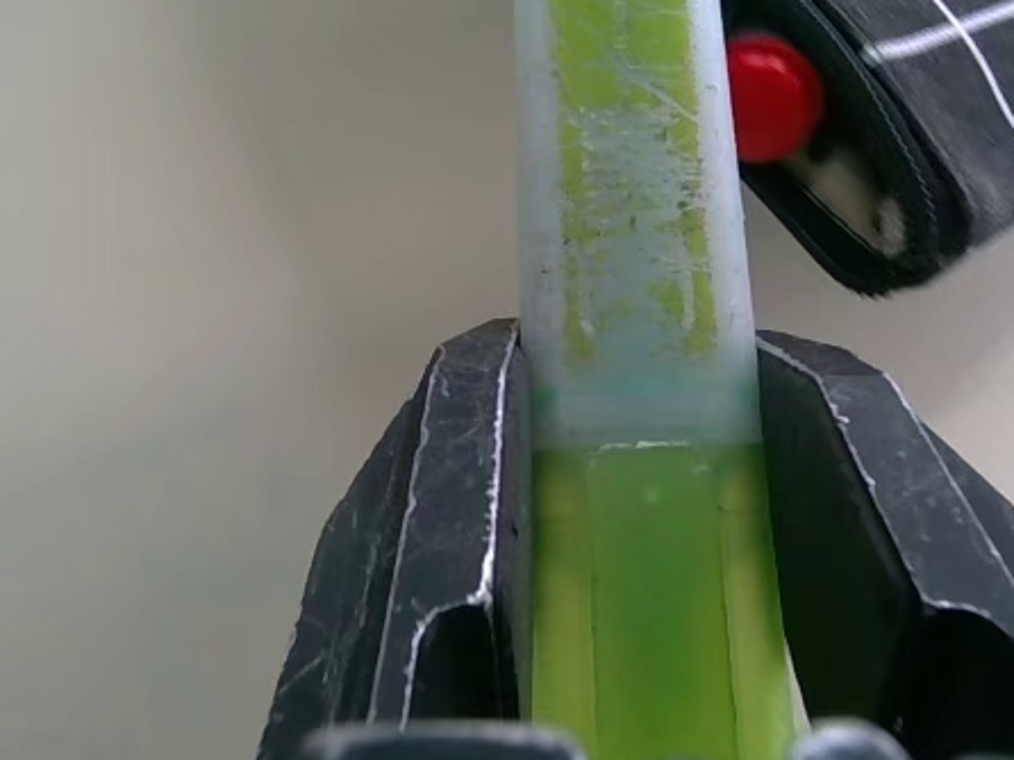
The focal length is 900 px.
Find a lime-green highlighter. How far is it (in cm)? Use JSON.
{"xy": [658, 620], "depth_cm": 8.1}
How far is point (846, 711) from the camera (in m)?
0.066
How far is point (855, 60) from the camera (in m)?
0.139
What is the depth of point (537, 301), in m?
0.092
